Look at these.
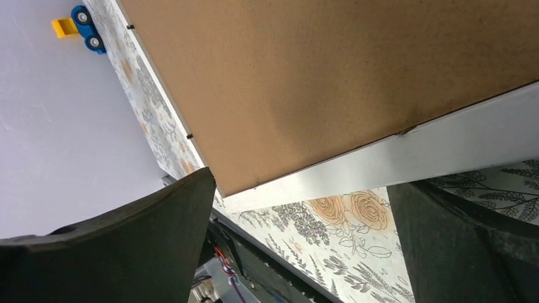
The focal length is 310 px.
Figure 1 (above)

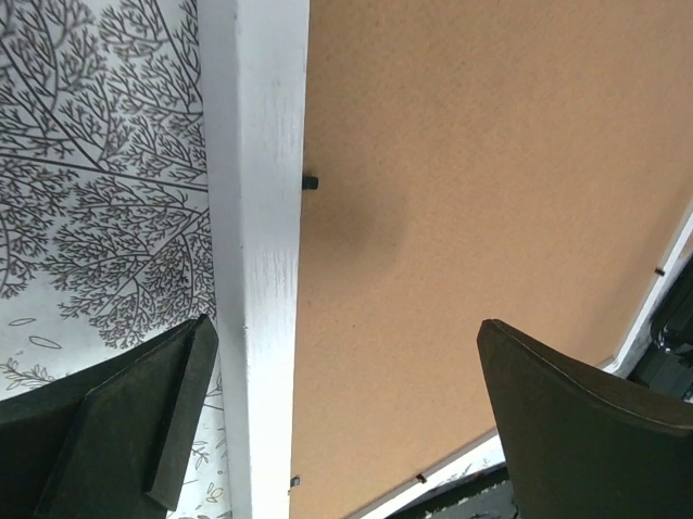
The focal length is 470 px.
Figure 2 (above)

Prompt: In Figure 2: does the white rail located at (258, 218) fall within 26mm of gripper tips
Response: No.

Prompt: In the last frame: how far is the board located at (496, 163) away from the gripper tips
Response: Roughly 87mm.

